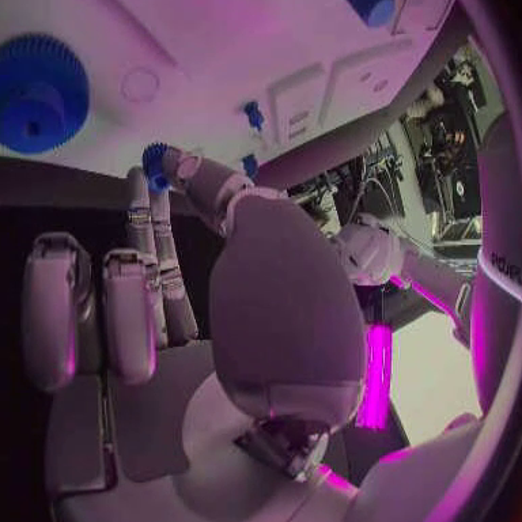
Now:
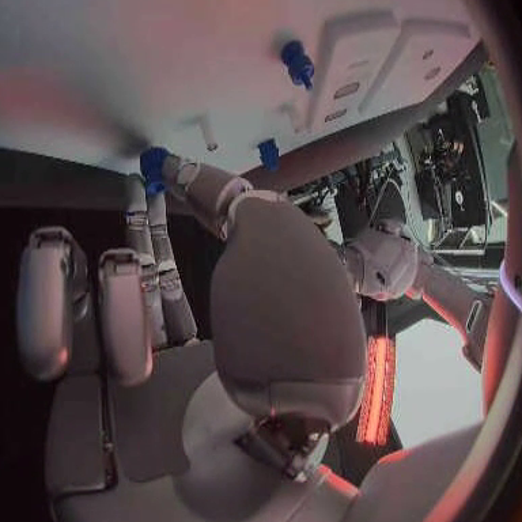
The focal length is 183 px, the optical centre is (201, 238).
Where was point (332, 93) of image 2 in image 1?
[287, 122]
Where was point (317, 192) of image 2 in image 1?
[316, 191]
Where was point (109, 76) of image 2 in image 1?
[146, 135]
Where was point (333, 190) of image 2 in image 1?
[332, 189]
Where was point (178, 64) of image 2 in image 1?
[183, 126]
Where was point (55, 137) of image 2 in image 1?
[110, 165]
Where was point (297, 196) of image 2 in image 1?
[297, 195]
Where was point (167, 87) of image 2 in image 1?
[177, 137]
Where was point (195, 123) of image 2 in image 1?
[194, 152]
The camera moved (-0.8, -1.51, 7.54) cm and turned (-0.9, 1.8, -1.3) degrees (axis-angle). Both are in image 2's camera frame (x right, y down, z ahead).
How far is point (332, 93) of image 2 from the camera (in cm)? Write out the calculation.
Same point in image 1: (287, 122)
Lens distortion: too large to triangulate
Estimated depth ≈ 10.2 cm
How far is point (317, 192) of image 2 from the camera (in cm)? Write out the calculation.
Same point in image 1: (316, 191)
Lens distortion: too large to triangulate
Estimated depth ≈ 132.3 cm
